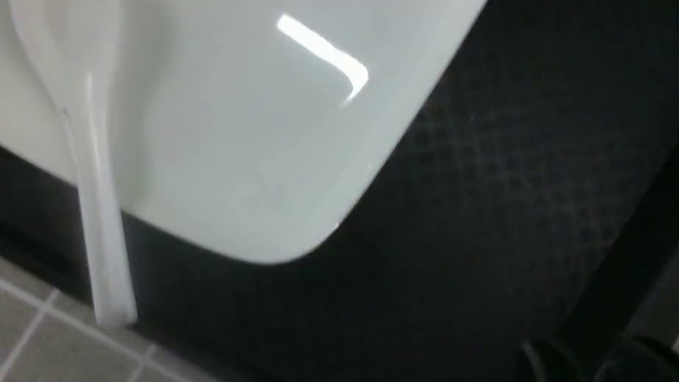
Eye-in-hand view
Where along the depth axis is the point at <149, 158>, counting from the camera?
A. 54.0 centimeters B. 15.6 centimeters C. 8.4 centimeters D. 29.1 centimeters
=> D
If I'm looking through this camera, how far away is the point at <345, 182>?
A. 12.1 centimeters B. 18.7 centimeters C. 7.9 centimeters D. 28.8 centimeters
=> D
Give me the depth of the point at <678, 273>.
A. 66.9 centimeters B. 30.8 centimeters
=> B
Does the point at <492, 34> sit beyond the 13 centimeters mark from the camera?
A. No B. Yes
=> B
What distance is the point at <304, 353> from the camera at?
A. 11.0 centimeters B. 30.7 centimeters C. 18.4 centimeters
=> B
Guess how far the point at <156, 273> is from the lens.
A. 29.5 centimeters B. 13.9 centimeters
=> A
